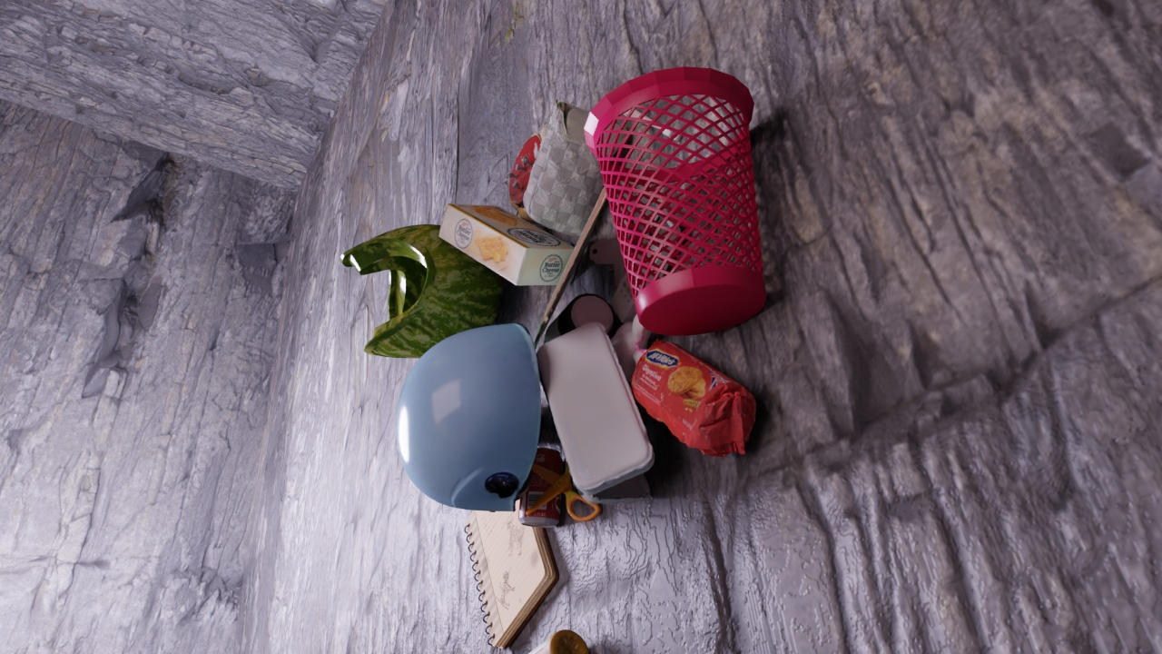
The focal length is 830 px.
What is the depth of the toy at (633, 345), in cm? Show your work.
Opposite edges: (637, 316), (628, 381)
Real size parallel to the image plane ≈ 7.9 cm
Apparent size = √((637 - 628)² + (381 - 316)²) = 66 px
Distance from the camera = focal length · real size / apparent size = 830 · 7.9 / 66 = 99.3 cm
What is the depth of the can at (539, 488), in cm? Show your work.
Opposite edges: (543, 447), (539, 527)
Real size parallel to the image plane ≈ 10.4 cm
Apparent size = √((543 - 539)² + (527 - 447)²) = 80 px
Distance from the camera = focal length · real size / apparent size = 830 · 10.4 / 80 = 107.9 cm
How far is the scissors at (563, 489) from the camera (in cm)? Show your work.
Opposite edges: (529, 506), (598, 516)
Real size parallel to the image plane ≈ 8.6 cm
Apparent size = √((598 - 529)² + (516 - 506)²) = 70 px
Distance from the camera = focal length · real size / apparent size = 830 · 8.6 / 70 = 102.0 cm
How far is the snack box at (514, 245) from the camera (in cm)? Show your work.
Opposite edges: (443, 213), (562, 273)
Real size parallel to the image plane ≈ 19.7 cm
Apparent size = √((562 - 443)² + (273 - 213)²) = 133 px
Distance from the camera = focal length · real size / apparent size = 830 · 19.7 / 133 = 122.9 cm
